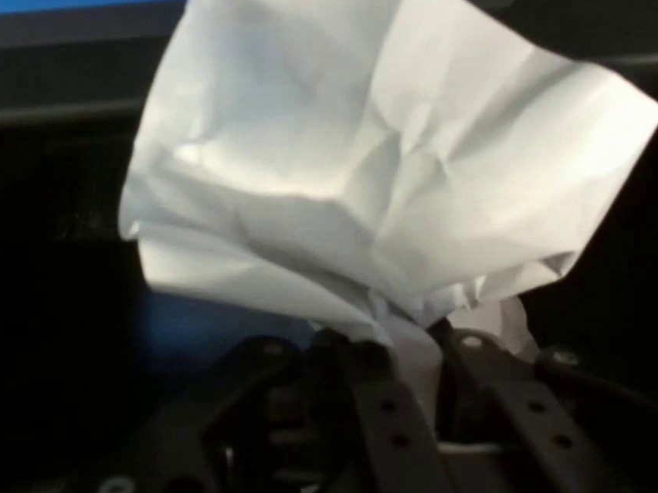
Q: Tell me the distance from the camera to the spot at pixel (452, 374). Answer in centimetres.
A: 12.2cm, roughly.
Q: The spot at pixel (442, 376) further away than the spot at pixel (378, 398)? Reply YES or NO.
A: YES
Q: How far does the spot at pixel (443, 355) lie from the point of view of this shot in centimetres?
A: 12.8cm.
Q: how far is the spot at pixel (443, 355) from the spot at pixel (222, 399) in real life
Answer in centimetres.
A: About 5.1cm, straight-line.
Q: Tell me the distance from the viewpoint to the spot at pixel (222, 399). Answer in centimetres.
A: Maybe 10.4cm.
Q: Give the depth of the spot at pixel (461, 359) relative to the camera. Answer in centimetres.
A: Depth: 12.0cm.
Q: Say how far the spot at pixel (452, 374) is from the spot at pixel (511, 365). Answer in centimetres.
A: About 1.2cm, straight-line.
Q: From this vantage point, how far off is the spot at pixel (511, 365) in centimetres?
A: I'd estimate 12.1cm.
